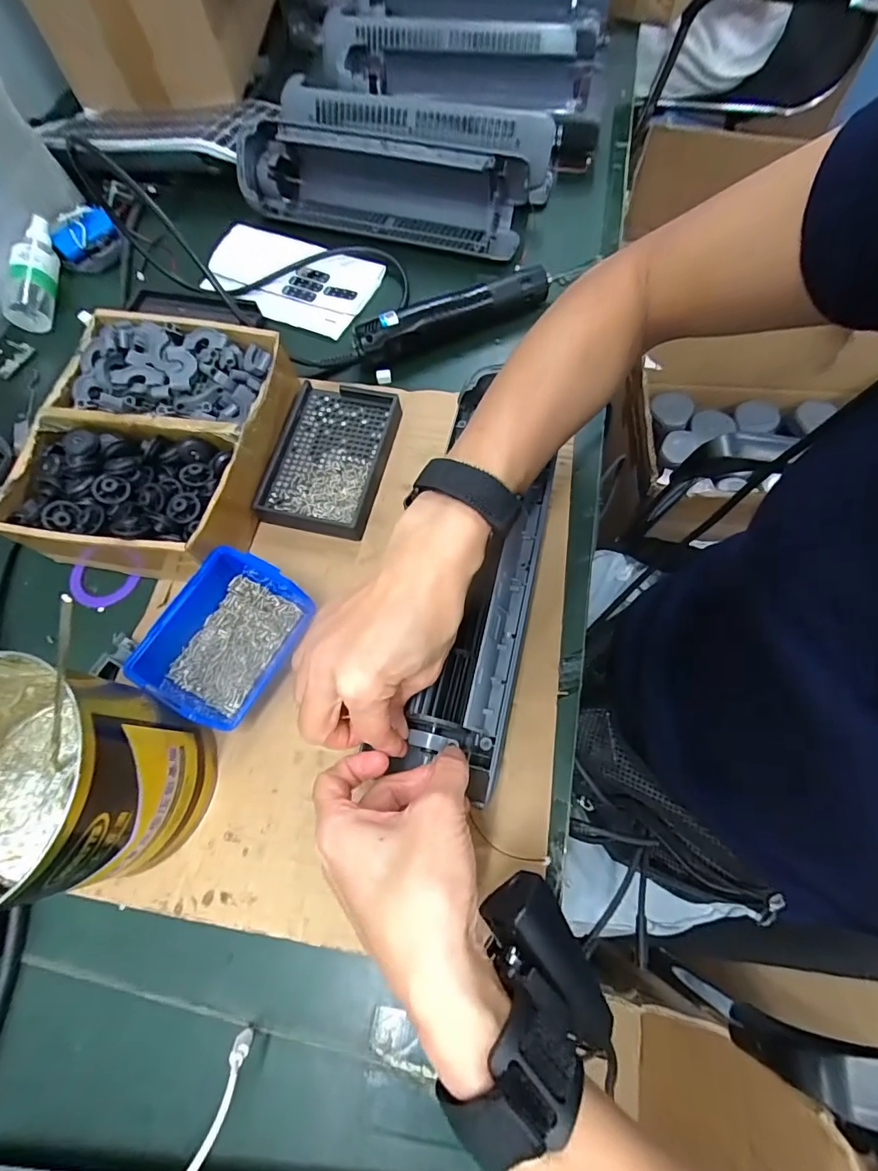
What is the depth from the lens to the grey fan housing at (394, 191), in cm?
51.6
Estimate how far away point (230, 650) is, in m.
0.323
